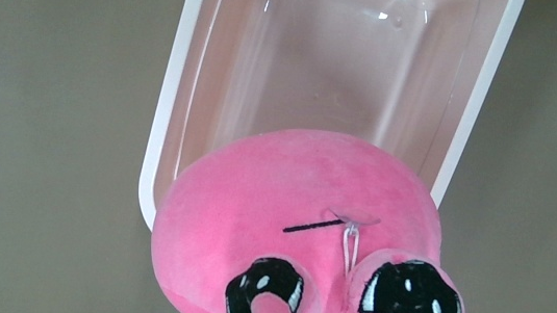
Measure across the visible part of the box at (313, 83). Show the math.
Real size ≈ 25.1 cm
Edges: (163, 83), (489, 83)
Size in pixels = 489 - 163 = 326 px
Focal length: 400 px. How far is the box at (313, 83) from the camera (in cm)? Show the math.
Depth = focal length × real size / size in pixels = 400 × 25.1 / 326 = 30.8 cm
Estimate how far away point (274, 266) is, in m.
0.171
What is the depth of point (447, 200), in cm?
47.0
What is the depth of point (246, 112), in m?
0.438
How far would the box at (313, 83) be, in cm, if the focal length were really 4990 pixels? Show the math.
Depth = focal length × real size / size in pixels = 4990 × 25.1 / 326 = 384.2 cm
